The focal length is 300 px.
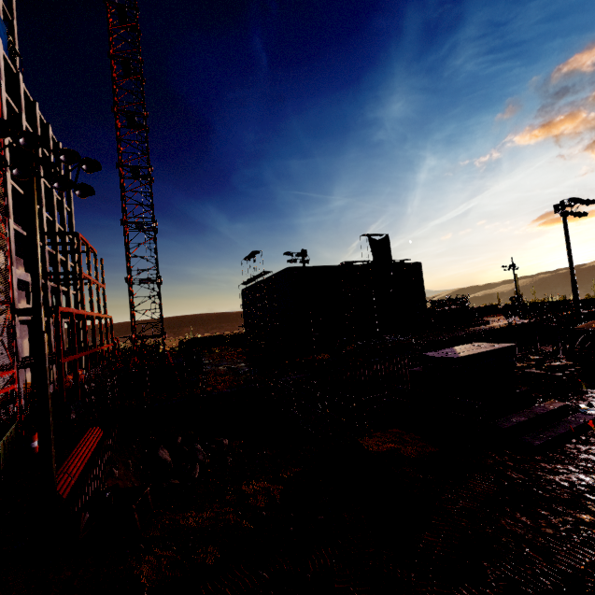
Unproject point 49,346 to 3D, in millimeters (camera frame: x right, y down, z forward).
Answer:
(-26064, 5135, 31628)

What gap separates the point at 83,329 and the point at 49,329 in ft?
17.4

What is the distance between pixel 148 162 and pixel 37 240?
2129 centimetres

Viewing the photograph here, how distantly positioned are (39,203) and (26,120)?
12046 millimetres

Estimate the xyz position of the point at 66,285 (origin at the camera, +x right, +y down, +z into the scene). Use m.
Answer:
(-27.79, -1.46, 36.19)

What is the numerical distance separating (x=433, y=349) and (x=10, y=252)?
48.1 metres

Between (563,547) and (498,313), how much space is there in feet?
249

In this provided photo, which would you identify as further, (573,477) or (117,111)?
(117,111)

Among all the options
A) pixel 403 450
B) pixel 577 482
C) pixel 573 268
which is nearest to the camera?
pixel 577 482

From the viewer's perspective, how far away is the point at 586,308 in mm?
58269

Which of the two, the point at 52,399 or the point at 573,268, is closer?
the point at 573,268

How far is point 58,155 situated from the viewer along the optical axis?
9.06 meters

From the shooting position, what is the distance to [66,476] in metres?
10.7

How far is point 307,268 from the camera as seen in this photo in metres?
41.3

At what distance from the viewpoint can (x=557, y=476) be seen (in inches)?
343

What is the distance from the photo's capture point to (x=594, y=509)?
7.32m

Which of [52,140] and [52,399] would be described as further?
[52,140]

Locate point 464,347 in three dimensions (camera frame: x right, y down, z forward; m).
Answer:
(8.28, 2.45, 14.72)

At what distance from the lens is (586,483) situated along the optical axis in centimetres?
831

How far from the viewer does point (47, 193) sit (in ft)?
123

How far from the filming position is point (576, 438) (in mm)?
10519

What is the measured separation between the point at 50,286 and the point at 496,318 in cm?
7644

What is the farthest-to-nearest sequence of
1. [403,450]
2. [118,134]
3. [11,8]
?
[11,8] → [118,134] → [403,450]
